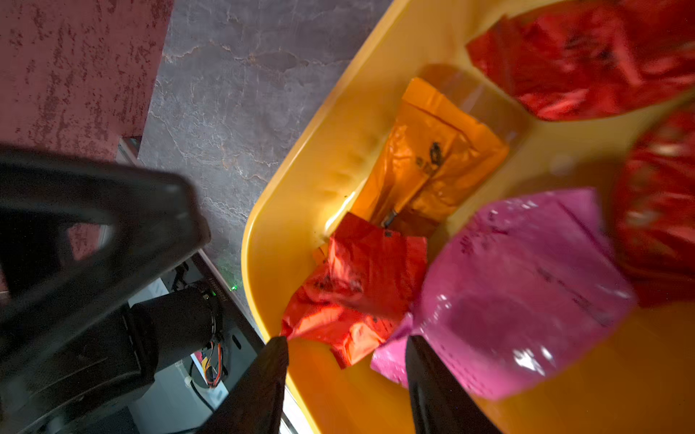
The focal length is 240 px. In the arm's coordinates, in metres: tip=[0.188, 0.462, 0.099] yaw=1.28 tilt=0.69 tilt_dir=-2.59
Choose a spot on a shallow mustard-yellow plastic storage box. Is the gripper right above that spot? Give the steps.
Shallow mustard-yellow plastic storage box: pixel (628, 389)
Going straight down, the gripper lands at: (379, 320)
Gap right in the picture ~ 0.091 m
Gap up in the picture ~ -0.007 m
Picture right, in the arm's axes = (cos(yaw), sin(yaw)) = (cos(1.28), sin(1.28)) = (0.287, 0.958)
Picture up, in the arm's axes = (-sin(yaw), cos(yaw)) = (-0.958, 0.287)
Move = gap right * picture right + gap up * picture up = 0.091 * (0.287, 0.958) + (-0.007) * (-0.958, 0.287) = (0.033, 0.085) m
New position = tip + move = (0.188, 0.462) + (0.033, 0.085) = (0.221, 0.547) m
Distance to move = sqrt(0.033**2 + 0.085**2) = 0.091 m
Lined up (within 0.02 m)? 0.091 >= 0.02, so no
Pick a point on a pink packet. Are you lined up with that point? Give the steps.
Pink packet: pixel (527, 296)
Going straight down, the gripper lands at: (379, 320)
Gap right in the picture ~ 0.061 m
Gap up in the picture ~ 0.020 m
Picture right, in the arm's axes = (cos(yaw), sin(yaw)) = (cos(1.28), sin(1.28)) = (0.287, 0.958)
Picture up, in the arm's axes = (-sin(yaw), cos(yaw)) = (-0.958, 0.287)
Move = gap right * picture right + gap up * picture up = 0.061 * (0.287, 0.958) + 0.020 * (-0.958, 0.287) = (-0.002, 0.064) m
New position = tip + move = (0.188, 0.462) + (-0.002, 0.064) = (0.186, 0.526) m
Distance to move = sqrt((-0.002)**2 + 0.064**2) = 0.064 m
Lined up (within 0.02 m)? 0.064 >= 0.02, so no
